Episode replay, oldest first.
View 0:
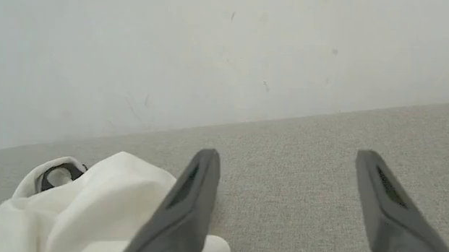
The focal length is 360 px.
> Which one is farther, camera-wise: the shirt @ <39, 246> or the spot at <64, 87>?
The spot at <64, 87>
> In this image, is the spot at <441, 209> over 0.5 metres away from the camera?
No
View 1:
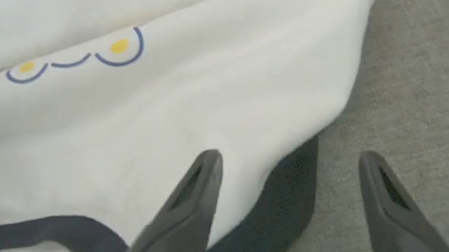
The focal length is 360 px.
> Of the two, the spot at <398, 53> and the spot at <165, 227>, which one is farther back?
The spot at <398, 53>
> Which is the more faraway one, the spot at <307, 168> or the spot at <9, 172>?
The spot at <9, 172>
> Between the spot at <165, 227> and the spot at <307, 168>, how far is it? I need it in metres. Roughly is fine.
0.07 metres
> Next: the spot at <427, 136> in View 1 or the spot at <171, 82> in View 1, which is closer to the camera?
The spot at <427, 136> in View 1
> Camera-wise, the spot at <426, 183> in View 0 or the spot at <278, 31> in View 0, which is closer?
The spot at <426, 183> in View 0
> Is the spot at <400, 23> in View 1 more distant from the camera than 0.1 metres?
Yes
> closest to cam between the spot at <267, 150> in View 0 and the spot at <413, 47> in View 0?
The spot at <267, 150> in View 0
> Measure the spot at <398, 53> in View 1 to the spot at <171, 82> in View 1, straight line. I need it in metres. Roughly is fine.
0.10 metres
